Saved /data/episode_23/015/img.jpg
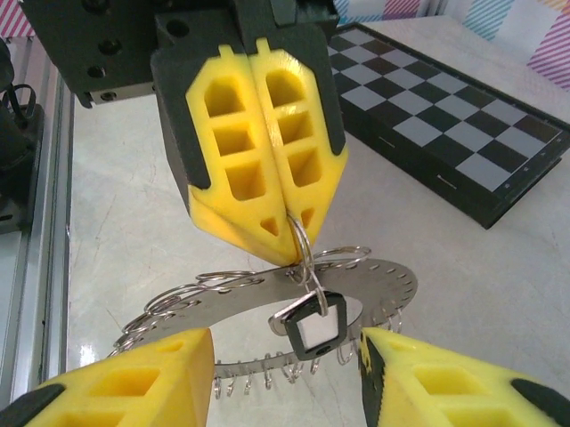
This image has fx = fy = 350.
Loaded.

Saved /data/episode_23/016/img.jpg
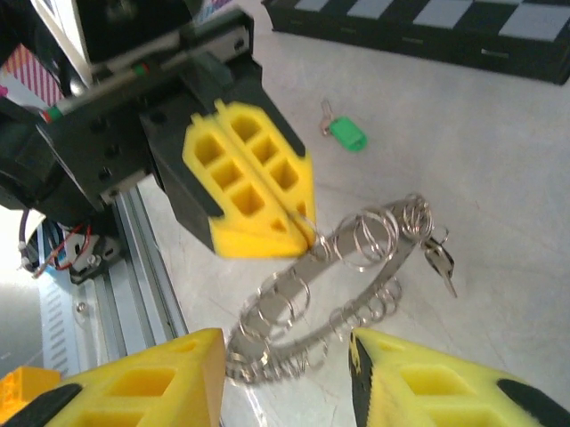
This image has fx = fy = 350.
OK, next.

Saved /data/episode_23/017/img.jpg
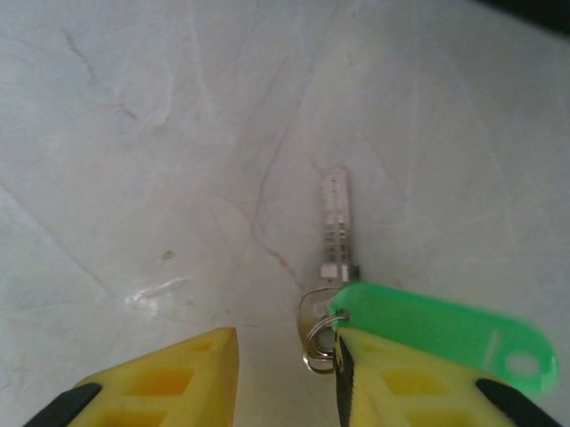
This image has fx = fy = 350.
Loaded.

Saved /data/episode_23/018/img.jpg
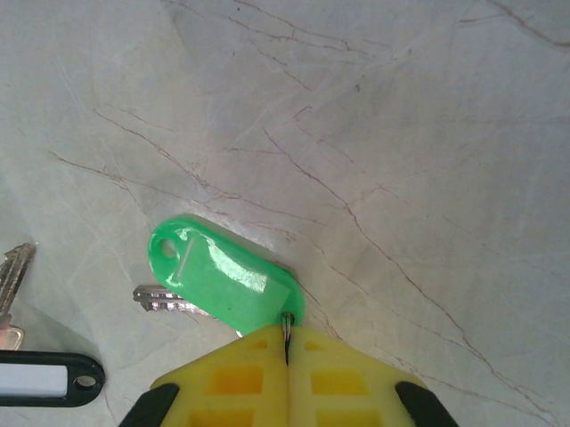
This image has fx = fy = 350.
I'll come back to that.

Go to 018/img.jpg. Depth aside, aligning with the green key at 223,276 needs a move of 2 centimetres left and 1 centimetre up.
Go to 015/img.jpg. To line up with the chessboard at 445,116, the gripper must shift right.
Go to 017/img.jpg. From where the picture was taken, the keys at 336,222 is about 10 centimetres away.
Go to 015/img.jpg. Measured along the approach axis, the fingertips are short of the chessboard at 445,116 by 34 centimetres.
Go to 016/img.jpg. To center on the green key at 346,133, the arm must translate right.
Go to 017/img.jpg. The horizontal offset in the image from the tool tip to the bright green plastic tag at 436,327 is 4 centimetres right.
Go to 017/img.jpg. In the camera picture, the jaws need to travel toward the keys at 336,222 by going up.
